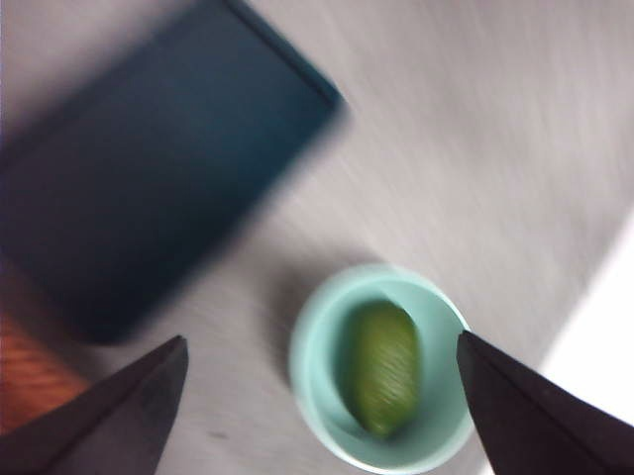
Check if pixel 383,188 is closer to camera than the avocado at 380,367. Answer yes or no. No
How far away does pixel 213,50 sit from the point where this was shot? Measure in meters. 0.371 m
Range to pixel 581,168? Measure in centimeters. 42.6 cm
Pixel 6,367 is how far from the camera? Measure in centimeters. 24.5 cm
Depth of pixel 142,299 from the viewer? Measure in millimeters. 312 mm
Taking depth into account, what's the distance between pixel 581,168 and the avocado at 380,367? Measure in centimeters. 28.8 cm
